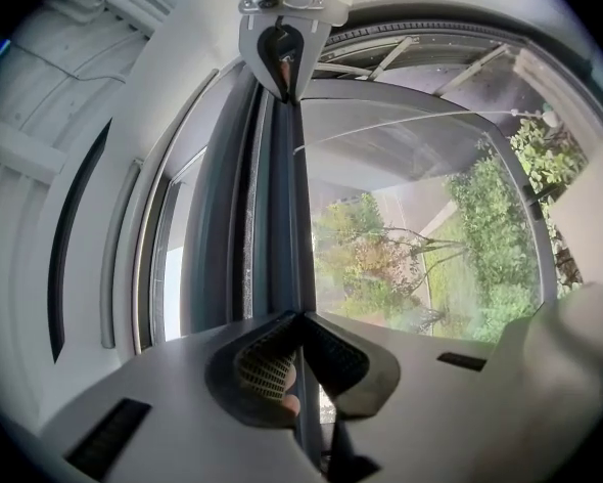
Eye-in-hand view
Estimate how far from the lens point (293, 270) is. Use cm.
11.6 cm or so.
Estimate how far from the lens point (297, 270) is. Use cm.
11.6 cm or so.
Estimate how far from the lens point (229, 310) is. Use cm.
11.3 cm or so.
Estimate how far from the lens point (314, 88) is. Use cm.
27.4 cm or so.
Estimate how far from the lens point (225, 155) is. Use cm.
13.2 cm or so.
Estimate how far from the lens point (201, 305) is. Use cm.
10.8 cm or so.
